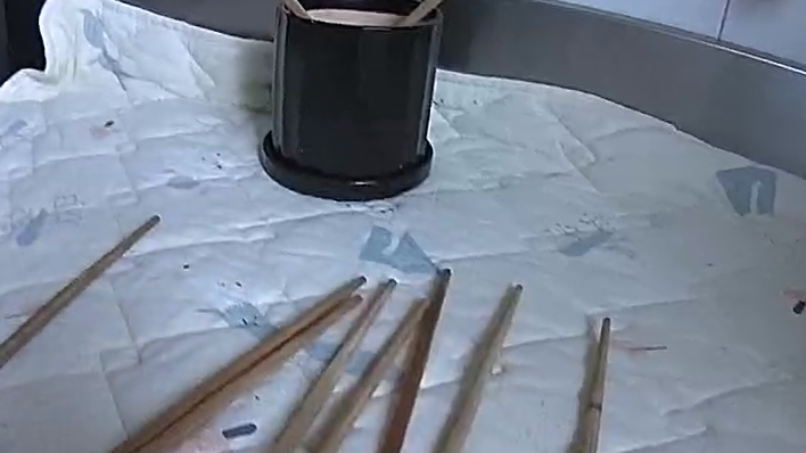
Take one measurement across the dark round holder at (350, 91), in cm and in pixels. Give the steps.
Real size ≈ 9.8 cm
Edge pixels: (273, 97), (429, 107)
Size in the image = sqrt((429 - 273)^2 + (107 - 97)^2) = 156 px
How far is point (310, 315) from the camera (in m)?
0.32
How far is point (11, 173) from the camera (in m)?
0.40
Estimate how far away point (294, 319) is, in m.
0.32
